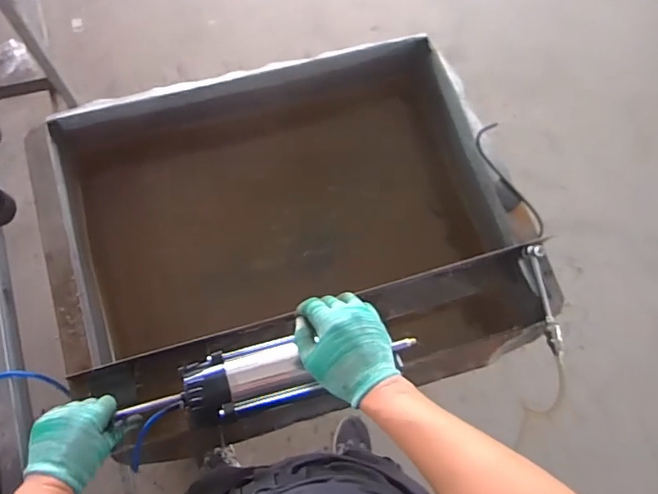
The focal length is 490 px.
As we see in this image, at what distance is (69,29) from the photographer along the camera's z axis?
1.681 m

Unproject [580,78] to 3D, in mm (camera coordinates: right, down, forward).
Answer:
(800, -537, 1726)

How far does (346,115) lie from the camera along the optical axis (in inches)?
41.12

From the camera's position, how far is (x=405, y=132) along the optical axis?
1074 millimetres

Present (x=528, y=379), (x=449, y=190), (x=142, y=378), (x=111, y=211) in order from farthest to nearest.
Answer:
(x=528, y=379) → (x=449, y=190) → (x=111, y=211) → (x=142, y=378)

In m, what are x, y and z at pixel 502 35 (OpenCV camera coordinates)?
(0.583, -0.722, 1.816)

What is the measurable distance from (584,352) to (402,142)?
1.037 meters

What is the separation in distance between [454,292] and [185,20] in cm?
142.3

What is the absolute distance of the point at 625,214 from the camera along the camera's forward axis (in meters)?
1.760

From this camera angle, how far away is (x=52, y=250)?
713 mm

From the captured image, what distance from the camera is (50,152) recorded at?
30.54 inches

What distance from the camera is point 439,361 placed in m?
0.786

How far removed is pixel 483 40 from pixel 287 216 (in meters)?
1.196

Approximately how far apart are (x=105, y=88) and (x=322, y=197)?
1.058 m

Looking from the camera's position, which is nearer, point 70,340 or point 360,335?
point 360,335

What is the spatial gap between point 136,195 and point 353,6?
4.196 ft

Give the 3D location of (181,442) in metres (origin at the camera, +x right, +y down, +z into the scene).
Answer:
(-0.216, 0.285, 0.679)

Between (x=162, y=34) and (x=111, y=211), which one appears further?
(x=162, y=34)

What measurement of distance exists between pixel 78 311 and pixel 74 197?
0.239 m

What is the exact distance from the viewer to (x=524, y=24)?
177.5 centimetres

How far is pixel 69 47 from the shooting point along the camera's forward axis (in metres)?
1.677

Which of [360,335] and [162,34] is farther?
[162,34]

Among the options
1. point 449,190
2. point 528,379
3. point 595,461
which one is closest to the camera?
point 449,190
